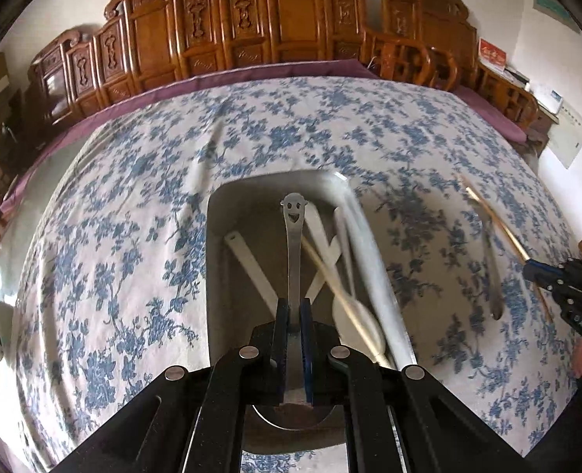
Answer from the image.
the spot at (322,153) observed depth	12 inches.
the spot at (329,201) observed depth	9 inches.
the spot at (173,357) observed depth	7 inches.
